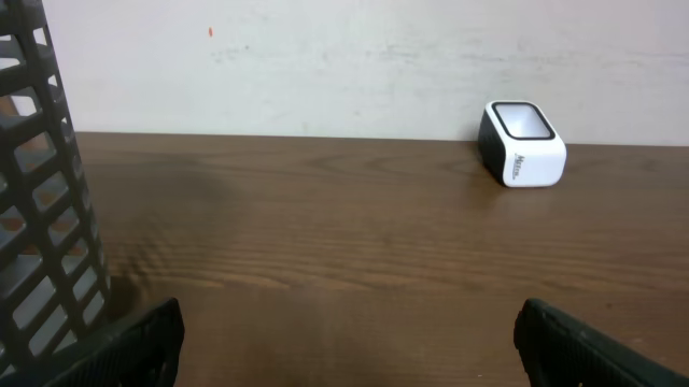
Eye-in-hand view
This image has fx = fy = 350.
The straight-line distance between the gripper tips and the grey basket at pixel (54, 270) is 7.1 in.
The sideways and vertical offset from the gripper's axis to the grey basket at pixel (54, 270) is 6.2 in left and 1.8 in down.
